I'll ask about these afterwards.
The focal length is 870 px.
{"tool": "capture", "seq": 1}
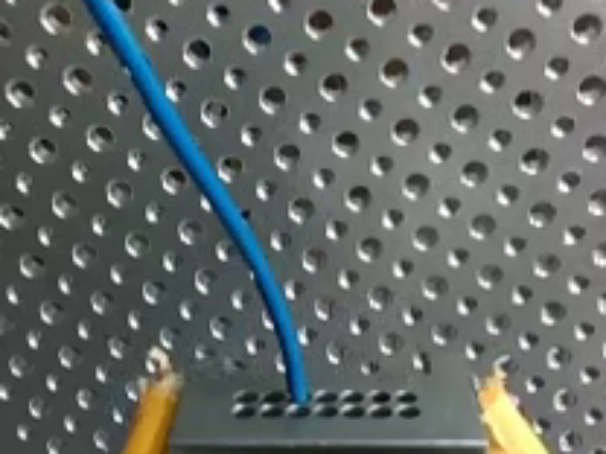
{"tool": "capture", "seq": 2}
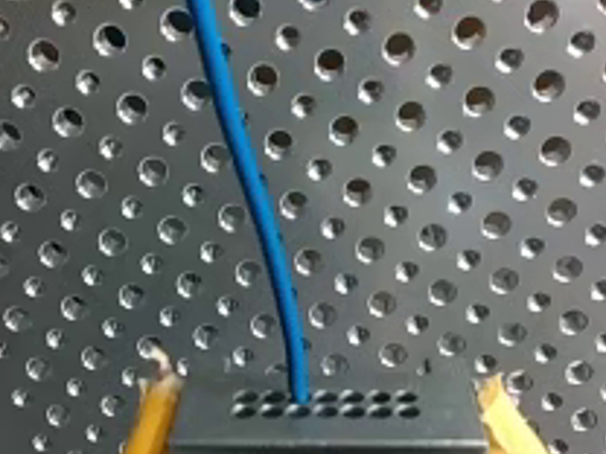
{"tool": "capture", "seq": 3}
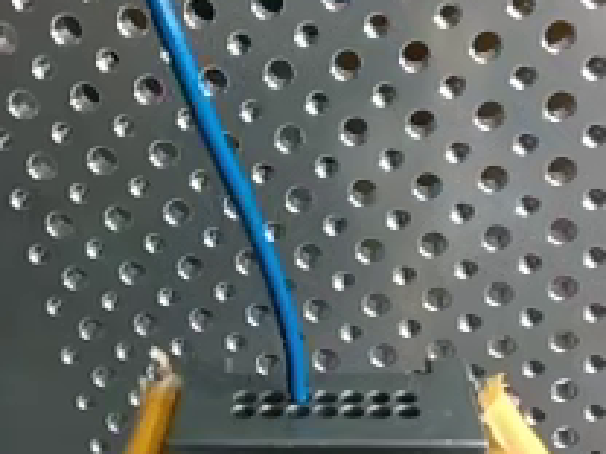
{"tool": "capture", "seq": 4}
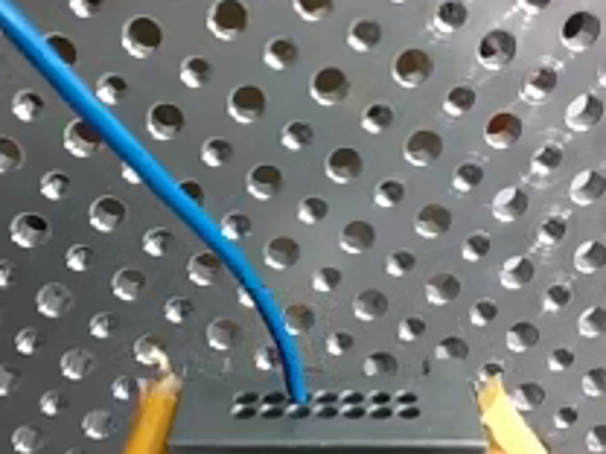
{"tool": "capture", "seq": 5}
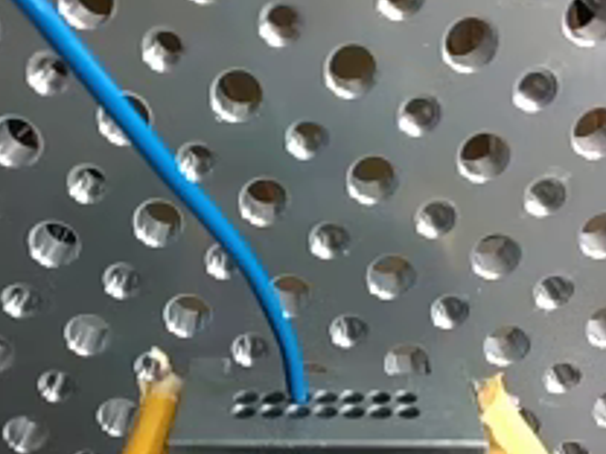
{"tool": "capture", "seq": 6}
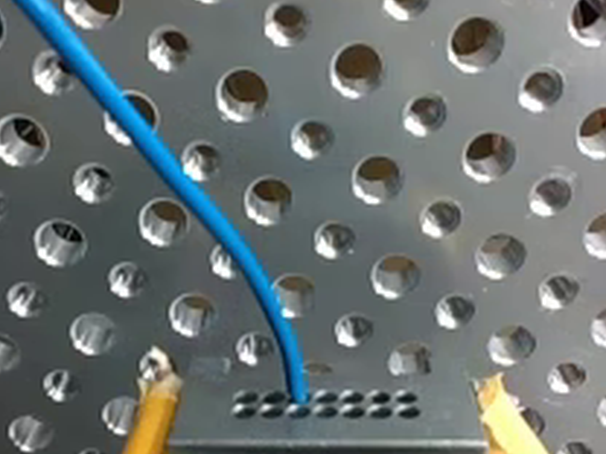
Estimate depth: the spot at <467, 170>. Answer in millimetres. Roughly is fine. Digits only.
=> 160
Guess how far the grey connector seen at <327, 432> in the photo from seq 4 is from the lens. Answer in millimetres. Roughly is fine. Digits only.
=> 113
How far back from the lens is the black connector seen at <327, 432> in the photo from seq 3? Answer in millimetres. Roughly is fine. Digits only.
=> 113
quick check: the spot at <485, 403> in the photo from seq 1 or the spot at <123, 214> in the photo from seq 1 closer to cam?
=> spot at <485, 403> in the photo from seq 1
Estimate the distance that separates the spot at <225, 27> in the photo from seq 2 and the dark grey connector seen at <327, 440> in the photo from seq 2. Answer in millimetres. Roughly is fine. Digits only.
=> 168
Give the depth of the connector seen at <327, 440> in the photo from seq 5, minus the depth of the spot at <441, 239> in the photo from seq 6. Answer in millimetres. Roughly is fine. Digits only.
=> -57
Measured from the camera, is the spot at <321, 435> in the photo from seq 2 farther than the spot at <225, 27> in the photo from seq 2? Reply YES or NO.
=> NO
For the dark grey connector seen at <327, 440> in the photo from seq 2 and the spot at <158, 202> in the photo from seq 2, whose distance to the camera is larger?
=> spot at <158, 202> in the photo from seq 2
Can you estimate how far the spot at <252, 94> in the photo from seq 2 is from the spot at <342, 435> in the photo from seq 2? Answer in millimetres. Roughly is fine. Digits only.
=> 165
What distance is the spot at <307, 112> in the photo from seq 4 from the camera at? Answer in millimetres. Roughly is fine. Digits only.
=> 215
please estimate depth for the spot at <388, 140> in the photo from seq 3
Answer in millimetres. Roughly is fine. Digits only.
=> 269
